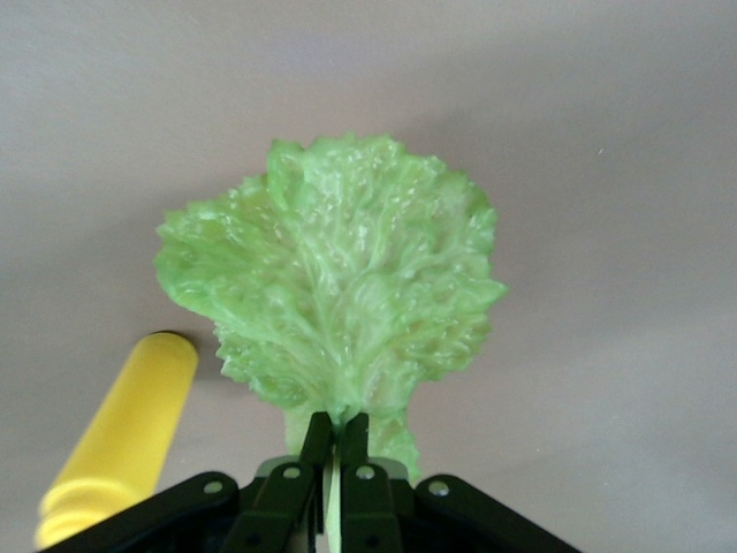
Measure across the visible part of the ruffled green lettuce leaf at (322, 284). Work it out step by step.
Actual size ≈ 13.0 cm
Endpoints: (175, 211), (472, 359)
Apparent size = √((472 - 175)² + (359 - 211)²) = 332 px
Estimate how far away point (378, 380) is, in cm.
17.3
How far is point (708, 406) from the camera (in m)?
0.46
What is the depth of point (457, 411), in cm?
41.5
